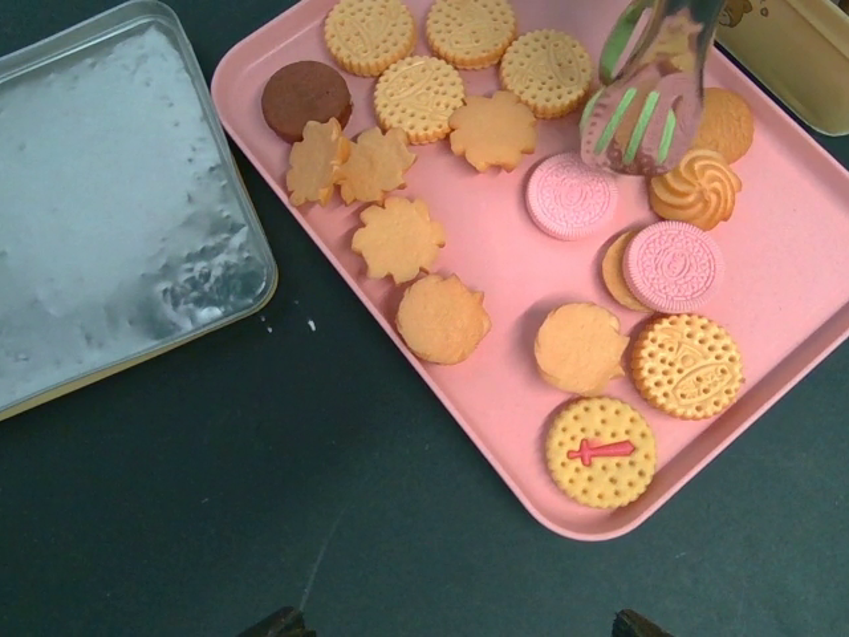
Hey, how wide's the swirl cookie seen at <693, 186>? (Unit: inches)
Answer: 1.6 inches
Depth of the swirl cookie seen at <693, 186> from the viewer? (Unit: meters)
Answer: 0.268 meters
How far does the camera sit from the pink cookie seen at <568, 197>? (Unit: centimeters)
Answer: 27.7 centimeters
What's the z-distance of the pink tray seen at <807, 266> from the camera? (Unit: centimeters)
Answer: 27.2 centimeters
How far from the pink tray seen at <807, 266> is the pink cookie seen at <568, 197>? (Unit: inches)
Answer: 4.6 inches
